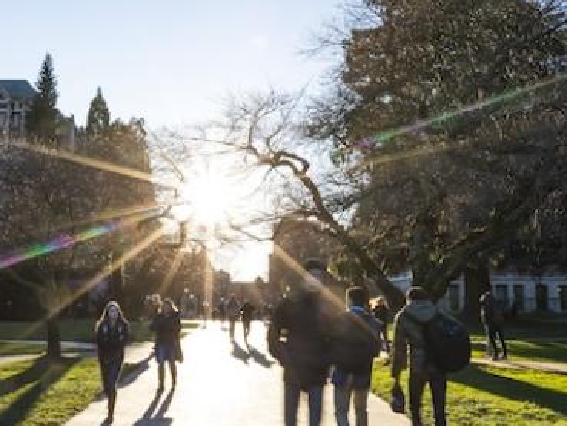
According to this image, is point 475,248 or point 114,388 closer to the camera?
point 114,388

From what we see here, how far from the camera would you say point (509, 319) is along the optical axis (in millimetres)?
45445

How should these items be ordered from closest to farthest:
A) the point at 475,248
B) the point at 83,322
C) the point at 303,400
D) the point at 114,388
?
the point at 114,388 < the point at 303,400 < the point at 475,248 < the point at 83,322

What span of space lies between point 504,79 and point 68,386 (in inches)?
381

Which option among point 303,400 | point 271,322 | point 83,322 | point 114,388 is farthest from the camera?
point 83,322

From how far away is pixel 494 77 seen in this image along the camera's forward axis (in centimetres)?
1286

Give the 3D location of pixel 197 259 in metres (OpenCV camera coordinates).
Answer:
(-4.61, 2.45, 37.14)

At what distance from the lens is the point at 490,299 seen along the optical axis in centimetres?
1966

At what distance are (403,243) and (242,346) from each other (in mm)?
7630

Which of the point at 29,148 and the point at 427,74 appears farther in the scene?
the point at 29,148

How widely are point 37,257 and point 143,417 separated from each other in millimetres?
9666

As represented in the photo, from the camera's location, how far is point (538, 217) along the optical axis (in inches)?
609

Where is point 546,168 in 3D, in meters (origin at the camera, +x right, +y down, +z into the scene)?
(4.46, -0.76, 12.51)

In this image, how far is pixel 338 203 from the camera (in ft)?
64.2

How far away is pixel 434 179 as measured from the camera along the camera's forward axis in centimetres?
1556

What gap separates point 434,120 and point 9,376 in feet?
33.8

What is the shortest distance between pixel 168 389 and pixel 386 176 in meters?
7.15

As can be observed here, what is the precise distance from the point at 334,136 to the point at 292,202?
2.46 metres

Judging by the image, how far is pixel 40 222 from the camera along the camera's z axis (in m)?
18.3

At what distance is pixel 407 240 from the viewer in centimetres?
2149

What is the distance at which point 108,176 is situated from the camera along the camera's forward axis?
20510 mm

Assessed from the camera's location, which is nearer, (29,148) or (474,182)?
(474,182)

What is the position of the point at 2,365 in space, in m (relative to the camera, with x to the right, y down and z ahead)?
(-6.96, 3.76, 16.86)
